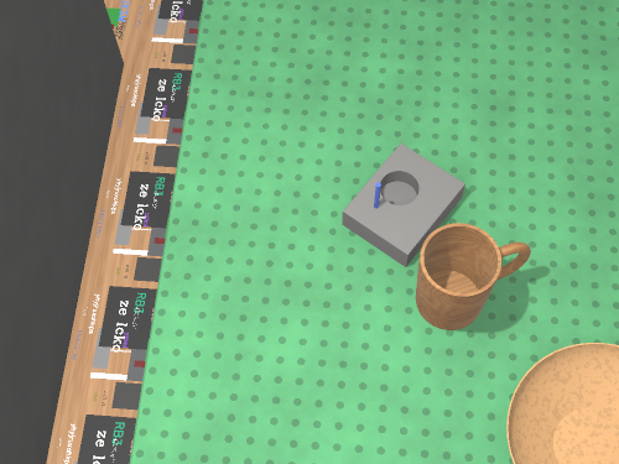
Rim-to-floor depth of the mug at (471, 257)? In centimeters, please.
8.9 centimeters
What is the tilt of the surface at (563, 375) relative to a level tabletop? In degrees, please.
38°
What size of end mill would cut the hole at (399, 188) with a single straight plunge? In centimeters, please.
3.9 centimeters
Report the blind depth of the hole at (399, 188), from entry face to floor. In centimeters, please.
2.1 centimeters
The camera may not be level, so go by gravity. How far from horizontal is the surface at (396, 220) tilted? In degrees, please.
0°
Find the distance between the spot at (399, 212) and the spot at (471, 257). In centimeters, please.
8.5 centimeters
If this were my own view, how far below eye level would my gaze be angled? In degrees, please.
63°
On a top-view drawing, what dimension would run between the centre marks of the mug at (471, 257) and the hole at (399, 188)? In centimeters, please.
11.6 centimeters
